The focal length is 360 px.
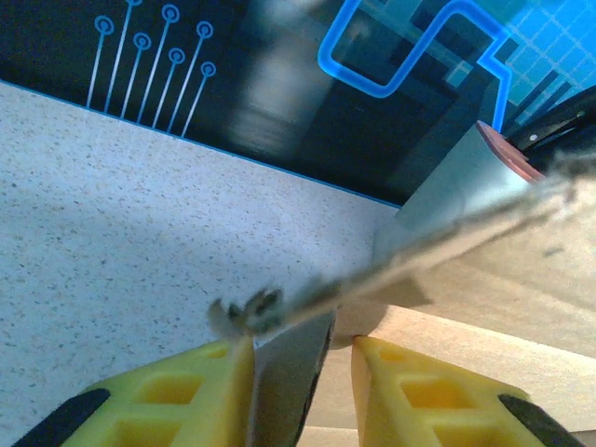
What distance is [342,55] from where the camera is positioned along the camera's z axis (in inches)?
17.65

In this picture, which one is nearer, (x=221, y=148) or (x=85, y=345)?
(x=85, y=345)

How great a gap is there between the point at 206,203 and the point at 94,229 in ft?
0.391

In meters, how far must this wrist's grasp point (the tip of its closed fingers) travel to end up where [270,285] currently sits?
0.266

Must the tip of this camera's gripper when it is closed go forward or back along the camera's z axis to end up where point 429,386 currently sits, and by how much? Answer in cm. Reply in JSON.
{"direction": "back", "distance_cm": 2.3}

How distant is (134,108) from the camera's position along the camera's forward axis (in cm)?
43.3

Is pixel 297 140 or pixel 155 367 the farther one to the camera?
pixel 297 140

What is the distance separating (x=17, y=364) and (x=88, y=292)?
0.061 m

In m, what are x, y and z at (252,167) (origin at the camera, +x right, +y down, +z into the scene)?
(-0.061, -0.075, 0.488)

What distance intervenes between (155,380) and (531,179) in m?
0.360

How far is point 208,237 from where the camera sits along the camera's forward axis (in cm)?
35.7

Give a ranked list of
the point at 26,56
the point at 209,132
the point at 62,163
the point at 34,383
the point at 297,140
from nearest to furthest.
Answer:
the point at 34,383, the point at 62,163, the point at 26,56, the point at 209,132, the point at 297,140

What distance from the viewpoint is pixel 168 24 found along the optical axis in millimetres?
380

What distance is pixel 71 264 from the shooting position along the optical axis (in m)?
0.267

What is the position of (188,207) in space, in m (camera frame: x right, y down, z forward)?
(-0.112, -0.016, 0.372)

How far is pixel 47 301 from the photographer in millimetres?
241

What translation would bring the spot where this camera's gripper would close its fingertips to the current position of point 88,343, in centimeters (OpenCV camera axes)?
(-13.9, 4.5, 14.3)

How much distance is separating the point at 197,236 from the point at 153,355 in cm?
12.7

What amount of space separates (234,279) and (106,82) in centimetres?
27.2

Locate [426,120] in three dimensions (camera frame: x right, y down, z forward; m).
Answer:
(0.197, -0.157, 0.552)

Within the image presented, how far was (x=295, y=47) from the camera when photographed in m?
0.429

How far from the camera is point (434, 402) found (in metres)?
0.071

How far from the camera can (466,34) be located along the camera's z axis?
468 millimetres

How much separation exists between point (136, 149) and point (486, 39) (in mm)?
466

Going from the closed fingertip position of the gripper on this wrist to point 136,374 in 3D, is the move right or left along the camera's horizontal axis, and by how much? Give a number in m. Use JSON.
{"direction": "left", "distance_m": 0.032}

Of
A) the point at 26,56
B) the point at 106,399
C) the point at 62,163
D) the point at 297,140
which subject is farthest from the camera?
the point at 297,140

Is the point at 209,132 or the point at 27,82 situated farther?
the point at 209,132
